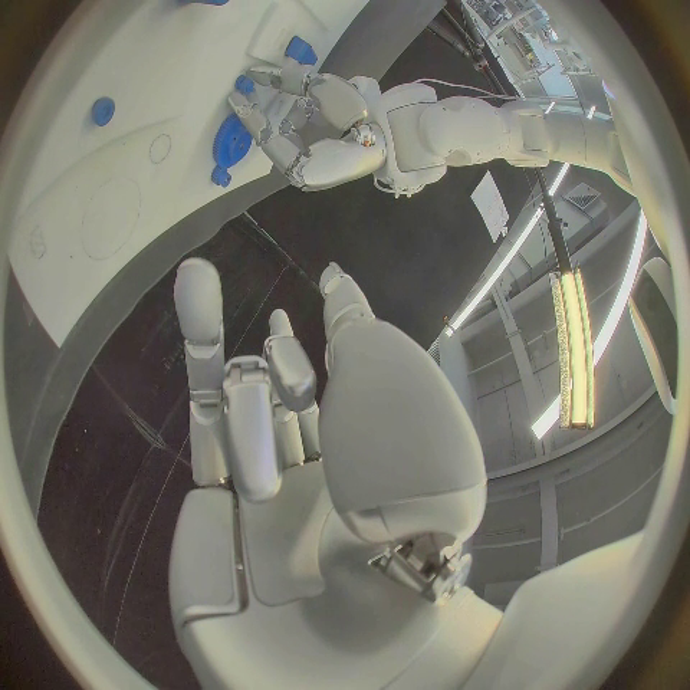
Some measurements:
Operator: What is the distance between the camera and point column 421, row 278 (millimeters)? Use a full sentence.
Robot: Relative to the camera, point column 421, row 278 sits at a depth of 1002mm.
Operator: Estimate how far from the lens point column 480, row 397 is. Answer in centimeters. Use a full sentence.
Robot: From the viewpoint of this photo, point column 480, row 397 is 246.9cm away.
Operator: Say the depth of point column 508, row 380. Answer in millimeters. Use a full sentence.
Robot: Looking through the camera, point column 508, row 380 is about 2140mm away.
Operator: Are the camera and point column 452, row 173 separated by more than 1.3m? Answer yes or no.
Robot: no
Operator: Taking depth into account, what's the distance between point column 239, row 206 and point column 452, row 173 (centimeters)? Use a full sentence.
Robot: A string stretched from point column 239, row 206 to point column 452, row 173 would measure 106.8cm.
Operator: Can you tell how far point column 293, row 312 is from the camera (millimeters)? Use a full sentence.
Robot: The camera sees point column 293, row 312 at a depth of 891mm.
